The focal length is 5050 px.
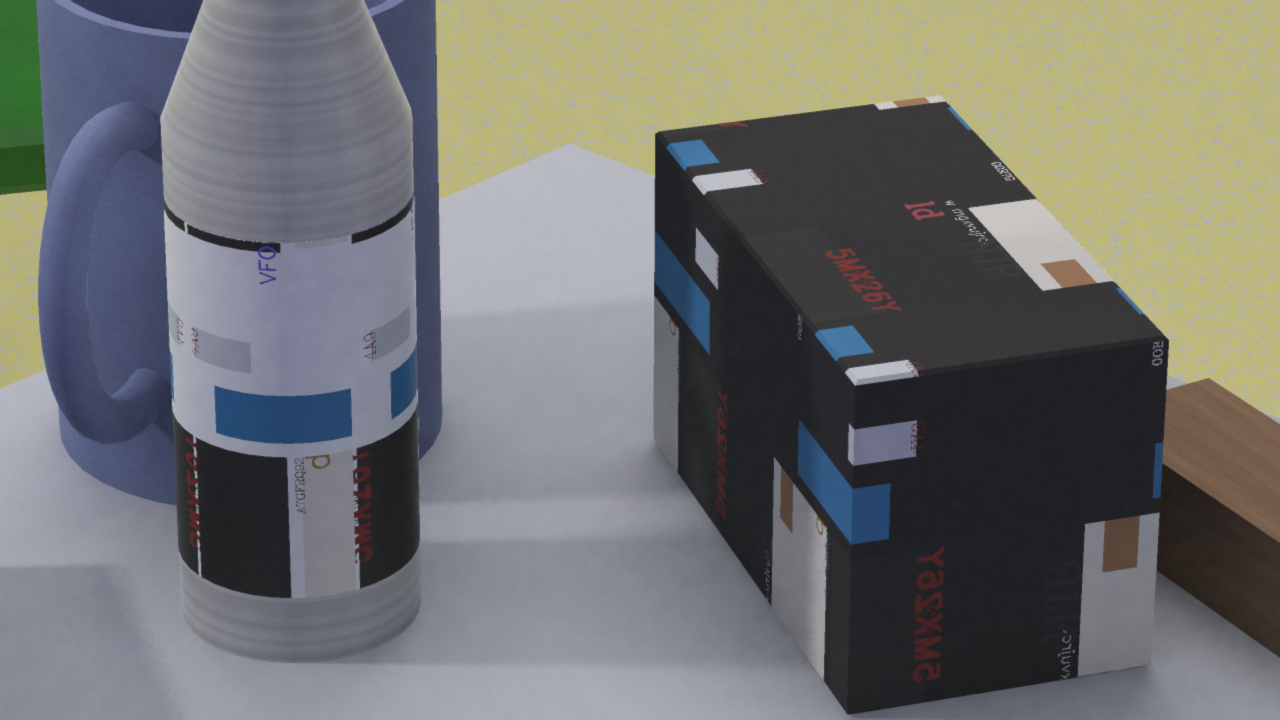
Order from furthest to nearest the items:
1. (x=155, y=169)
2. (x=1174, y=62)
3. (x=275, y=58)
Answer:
(x=1174, y=62)
(x=155, y=169)
(x=275, y=58)

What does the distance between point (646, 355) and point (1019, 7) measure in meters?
2.309

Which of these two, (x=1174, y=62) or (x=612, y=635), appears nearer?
(x=612, y=635)

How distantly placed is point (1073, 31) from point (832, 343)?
2.430 m

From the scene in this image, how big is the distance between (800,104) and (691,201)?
2.230 metres

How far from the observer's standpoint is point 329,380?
0.990 meters

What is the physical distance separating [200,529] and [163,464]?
0.063 meters

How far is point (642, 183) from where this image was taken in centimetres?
122.6

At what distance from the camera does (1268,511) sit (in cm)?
102.3

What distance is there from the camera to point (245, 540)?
1.007 meters

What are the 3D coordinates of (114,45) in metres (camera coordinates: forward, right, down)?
(1.034, -0.108, -0.064)

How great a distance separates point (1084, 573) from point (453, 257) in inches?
9.36

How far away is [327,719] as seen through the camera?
99.8 centimetres

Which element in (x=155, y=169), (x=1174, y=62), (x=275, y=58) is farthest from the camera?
(x=1174, y=62)

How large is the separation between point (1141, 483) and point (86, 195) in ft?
0.719

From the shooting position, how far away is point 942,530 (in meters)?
0.987

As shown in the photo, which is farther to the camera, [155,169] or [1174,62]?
[1174,62]

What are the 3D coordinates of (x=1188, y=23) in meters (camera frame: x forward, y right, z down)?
(3.400, 0.369, -0.227)

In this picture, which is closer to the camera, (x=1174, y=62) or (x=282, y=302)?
(x=282, y=302)

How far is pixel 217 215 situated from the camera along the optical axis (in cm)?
97.6

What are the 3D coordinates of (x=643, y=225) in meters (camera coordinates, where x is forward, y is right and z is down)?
(1.204, 0.001, -0.032)

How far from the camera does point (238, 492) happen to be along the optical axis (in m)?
1.002

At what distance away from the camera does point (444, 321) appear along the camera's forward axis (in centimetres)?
115.7
